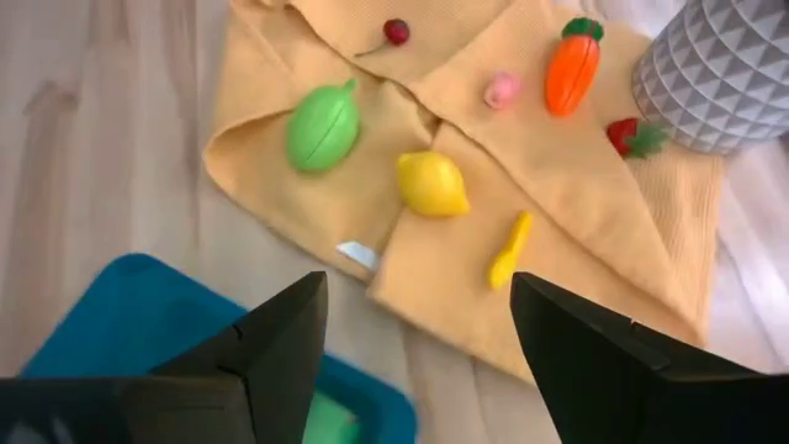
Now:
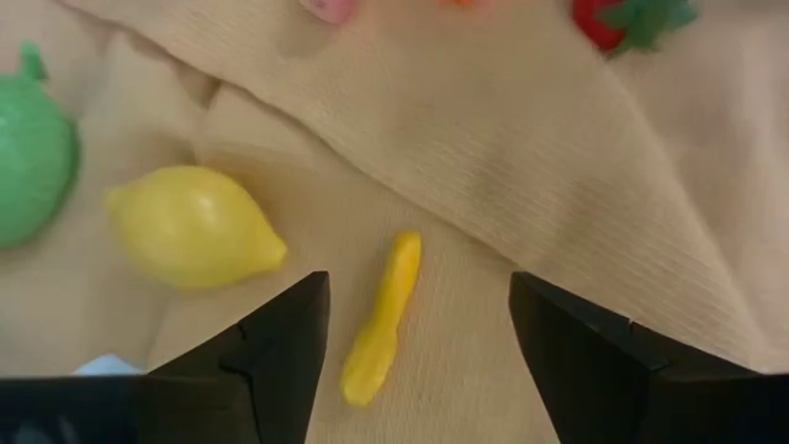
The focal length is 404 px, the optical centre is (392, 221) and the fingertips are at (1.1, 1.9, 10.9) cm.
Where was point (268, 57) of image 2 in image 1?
[466, 116]
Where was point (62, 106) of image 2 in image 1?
[358, 107]
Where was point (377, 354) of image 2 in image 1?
[507, 266]
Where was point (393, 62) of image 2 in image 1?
[524, 134]
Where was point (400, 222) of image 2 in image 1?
[522, 207]
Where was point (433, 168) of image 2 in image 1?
[543, 184]
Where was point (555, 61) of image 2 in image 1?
[600, 153]
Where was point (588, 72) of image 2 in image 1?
[614, 162]
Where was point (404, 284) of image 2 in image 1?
[524, 235]
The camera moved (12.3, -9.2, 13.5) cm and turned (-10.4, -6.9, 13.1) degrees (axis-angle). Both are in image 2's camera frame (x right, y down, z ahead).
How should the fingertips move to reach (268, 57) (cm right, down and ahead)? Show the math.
Match in image 1: (466, 116)
Lens distortion: small
Corrected for the turn = (466, 116) rotated by (10.4, 6.9, -13.1) degrees = (487, 7)
Parallax in x = 487 - 268 = 219 px
Pixels from centre = 487 - 392 = 95 px
Depth = (focal length * move right - pixels from centre * move ahead) / parallax = (404 * 12.3 - 95 * 13.5) / 219 = (4969.2 - 1282.5) / 219 = 3686.7 / 219 = 16.8 cm
Right of the camera = (x - centre x) * depth / focal length = (268 - 392) * 16.8 / 404 = -5.2 cm
Down from the camera = (y - centre y) * depth / focal length = (57 - 221) * 16.8 / 404 = -6.8 cm
Offset = (right, down, depth) - fingertips = (-5.2, -6.8, 16.8) - (1.1, 1.9, 10.9) = (-6.3, -8.7, 5.9) cm
Would closing now pinch that exact spot? no
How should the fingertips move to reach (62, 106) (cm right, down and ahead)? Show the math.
Match in image 1: (358, 107)
Lens distortion: small
Corrected for the turn = (358, 107) rotated by (10.4, 6.9, -13.1) degrees = (371, 30)
Parallax in x = 371 - 62 = 309 px
Pixels from centre = 371 - 392 = -21 px
Depth = (focal length * move right - pixels from centre * move ahead) / parallax = (404 * 12.3 - (-21) * 13.5) / 309 = (4969.2 - (-283.5)) / 309 = 5252.7 / 309 = 17.0 cm
Right of the camera ≈ -14.1 cm
Down from the camera ≈ -4.9 cm
Offset = (right, down, depth) - fingertips = (-14.1, -4.9, 17.0) - (1.1, 1.9, 10.9) = (-15.2, -6.8, 6.1) cm
Would closing now pinch that exact spot? no
